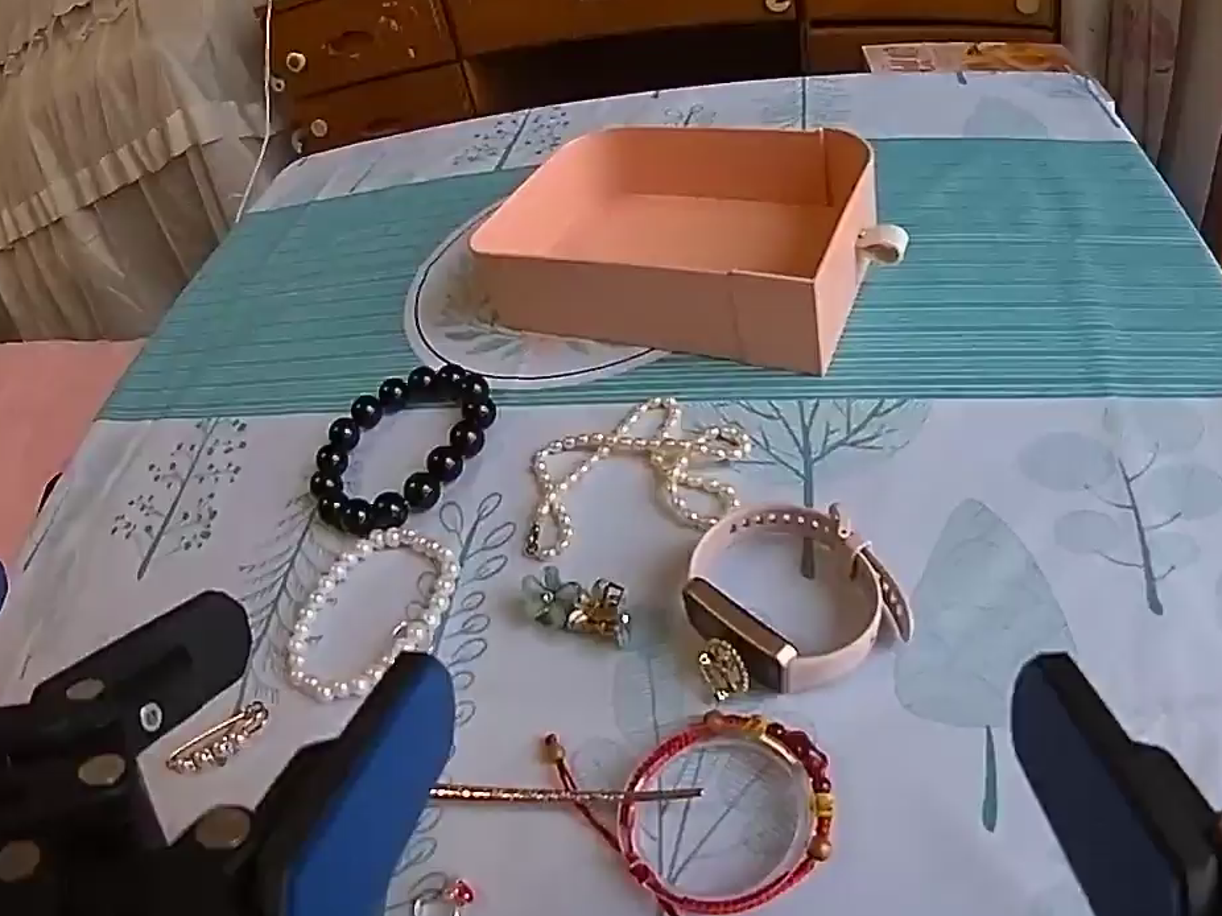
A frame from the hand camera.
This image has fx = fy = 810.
If the arm's fingers were set just wide enough for the pink watch, would they be too narrow for the pink box seen at (726, 243)? Answer in JSON. -> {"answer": "yes"}
Which would be easier to squeeze onto a nearly full shelf, the pink watch or the pink box seen at (726, 243)? Answer in JSON. -> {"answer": "the pink watch"}
